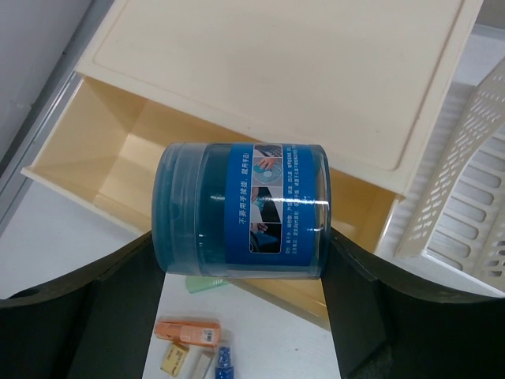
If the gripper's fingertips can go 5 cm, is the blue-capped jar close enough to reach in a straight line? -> yes
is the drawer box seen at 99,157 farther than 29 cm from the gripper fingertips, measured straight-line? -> no
